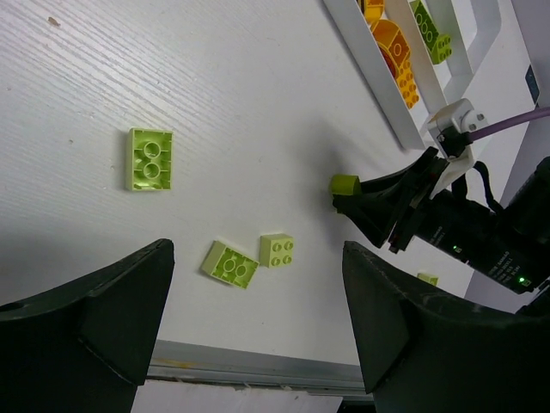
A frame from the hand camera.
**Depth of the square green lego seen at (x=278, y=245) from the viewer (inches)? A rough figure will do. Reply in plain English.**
The camera is separated from the square green lego seen at (x=278, y=245) by 14 in.

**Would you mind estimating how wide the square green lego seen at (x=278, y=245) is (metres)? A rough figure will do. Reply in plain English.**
From the image, the width of the square green lego seen at (x=278, y=245) is estimated at 0.04 m.

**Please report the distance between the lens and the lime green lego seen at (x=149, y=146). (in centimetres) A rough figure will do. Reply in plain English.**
From the lens, the lime green lego seen at (x=149, y=146) is about 27 cm away.

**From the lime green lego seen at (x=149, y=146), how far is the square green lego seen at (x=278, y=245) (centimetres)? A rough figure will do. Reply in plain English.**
Measured point to point, the lime green lego seen at (x=149, y=146) and the square green lego seen at (x=278, y=245) are 17 cm apart.

